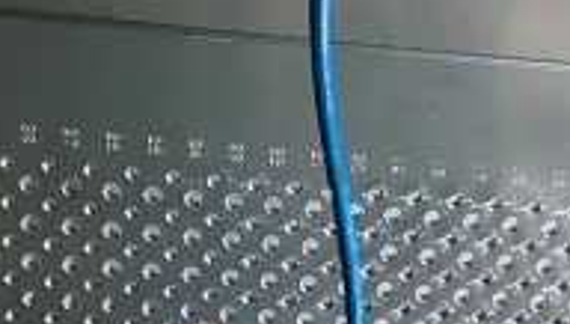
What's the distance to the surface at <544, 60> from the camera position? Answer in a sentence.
It's roughly 42.3 centimeters from the lens.
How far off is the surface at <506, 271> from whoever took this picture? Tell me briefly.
44.5 centimeters from the camera.
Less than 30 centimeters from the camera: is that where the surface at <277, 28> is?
No.
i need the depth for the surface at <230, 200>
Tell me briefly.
45.0 centimeters from the camera.
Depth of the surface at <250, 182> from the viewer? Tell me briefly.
44.6 centimeters or so.
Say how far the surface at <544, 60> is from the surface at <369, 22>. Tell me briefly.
Just about 8.5 centimeters.
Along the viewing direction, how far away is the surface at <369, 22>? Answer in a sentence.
The surface at <369, 22> sits about 42.6 centimeters away.
